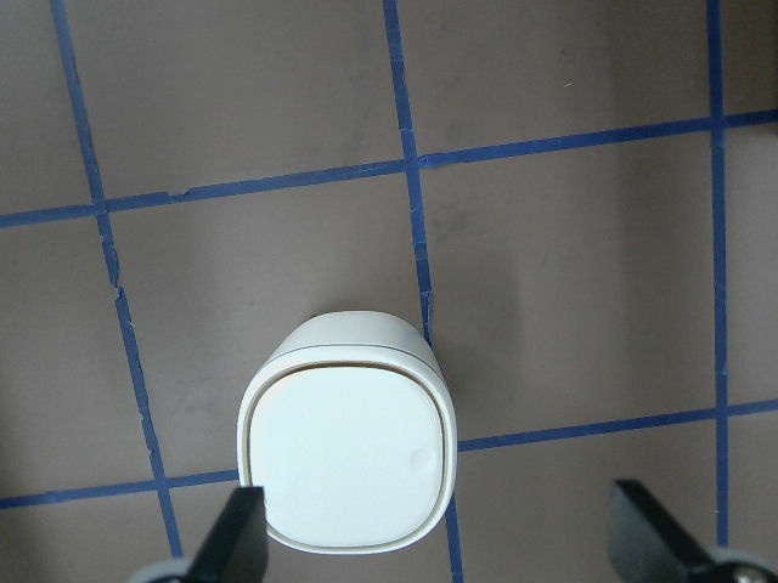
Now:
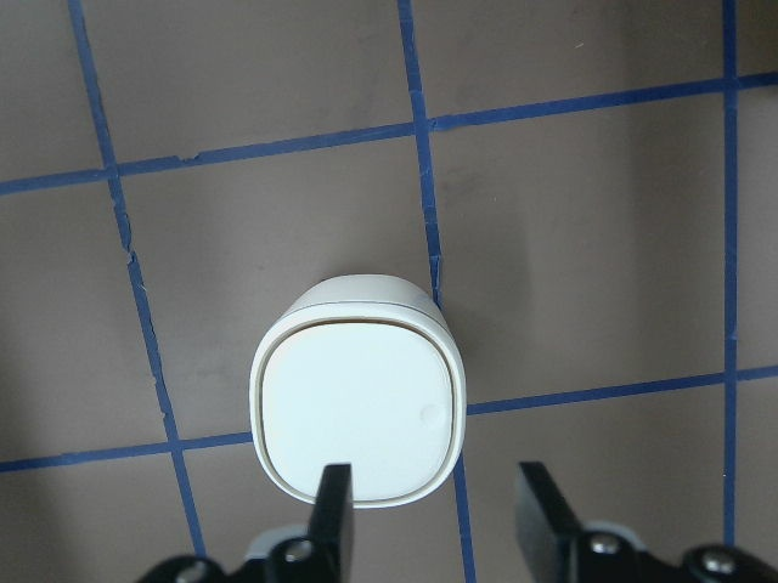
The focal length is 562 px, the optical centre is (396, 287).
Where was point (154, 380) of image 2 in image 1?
[141, 417]
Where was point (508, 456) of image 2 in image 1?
[500, 493]
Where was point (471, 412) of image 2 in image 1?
[462, 449]
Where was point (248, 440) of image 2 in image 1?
[236, 478]
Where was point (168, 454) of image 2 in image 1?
[154, 493]
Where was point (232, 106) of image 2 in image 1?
[223, 143]
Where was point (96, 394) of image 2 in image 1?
[81, 431]
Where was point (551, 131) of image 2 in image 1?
[540, 169]
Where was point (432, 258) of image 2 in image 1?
[422, 293]
